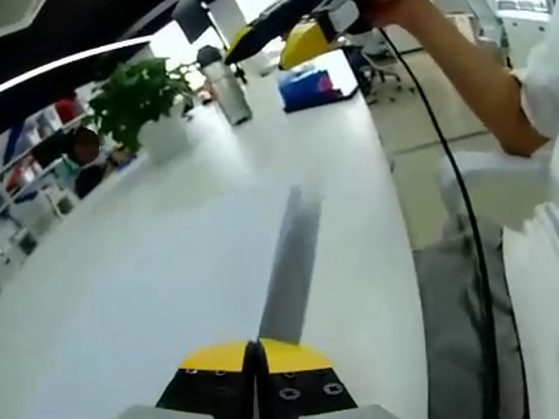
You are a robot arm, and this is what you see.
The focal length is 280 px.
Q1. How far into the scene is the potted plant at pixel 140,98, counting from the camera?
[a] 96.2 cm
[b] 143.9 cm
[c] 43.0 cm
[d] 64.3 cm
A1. [d] 64.3 cm

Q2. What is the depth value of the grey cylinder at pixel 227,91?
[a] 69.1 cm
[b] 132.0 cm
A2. [a] 69.1 cm

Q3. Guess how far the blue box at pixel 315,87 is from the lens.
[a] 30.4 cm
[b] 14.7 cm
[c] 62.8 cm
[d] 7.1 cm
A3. [c] 62.8 cm

